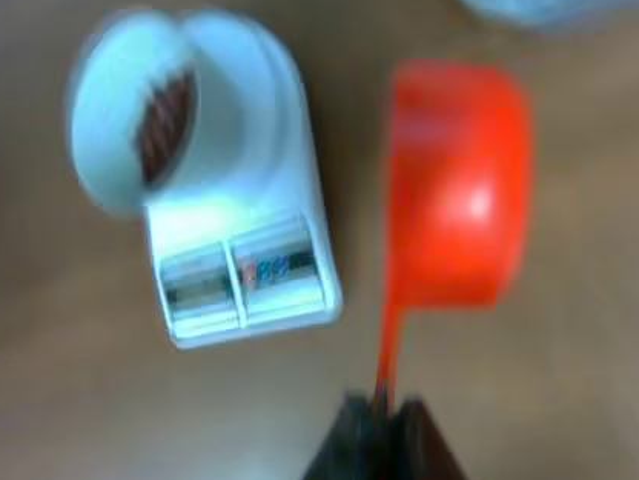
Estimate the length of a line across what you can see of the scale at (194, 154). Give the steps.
Real span ≈ 14.6 cm
Edge pixels: (87, 193), (314, 151)
Apparent span = sqrt((314 - 87)^2 + (193 - 151)^2) = 231 px
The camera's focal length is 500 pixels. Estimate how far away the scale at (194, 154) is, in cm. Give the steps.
Depth = focal length * real span / apparent span = 500 * 14.6 / 231 = 31.6 cm
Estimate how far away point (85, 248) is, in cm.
45.7
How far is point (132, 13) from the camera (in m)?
0.445
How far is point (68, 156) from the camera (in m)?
0.476
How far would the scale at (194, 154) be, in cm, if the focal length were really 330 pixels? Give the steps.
Depth = focal length * real span / apparent span = 330 * 14.6 / 231 = 20.9 cm
